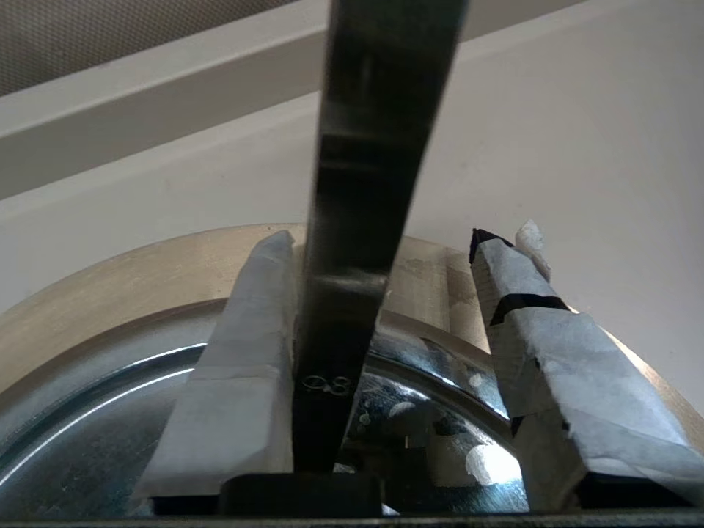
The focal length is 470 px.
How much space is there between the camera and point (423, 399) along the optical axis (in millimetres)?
137

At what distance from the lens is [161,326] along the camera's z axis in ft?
0.45

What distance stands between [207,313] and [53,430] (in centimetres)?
5.4

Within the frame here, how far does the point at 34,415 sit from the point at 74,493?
0.081 feet

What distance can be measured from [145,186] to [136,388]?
69 millimetres

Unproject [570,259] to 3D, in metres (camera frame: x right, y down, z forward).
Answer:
(0.070, -0.001, 0.153)

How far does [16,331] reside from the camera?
0.14 meters

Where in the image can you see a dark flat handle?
[361, 220]

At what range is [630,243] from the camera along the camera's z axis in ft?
0.50

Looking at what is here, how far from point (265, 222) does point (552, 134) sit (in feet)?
0.34

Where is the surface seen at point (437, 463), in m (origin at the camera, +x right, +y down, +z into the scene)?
(0.024, 0.056, 0.131)

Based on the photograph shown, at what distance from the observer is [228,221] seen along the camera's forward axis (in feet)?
0.52

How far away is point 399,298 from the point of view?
0.14 meters

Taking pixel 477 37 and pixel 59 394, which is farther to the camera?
pixel 477 37

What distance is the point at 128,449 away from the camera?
0.13 metres

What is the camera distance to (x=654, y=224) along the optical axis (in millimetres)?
155
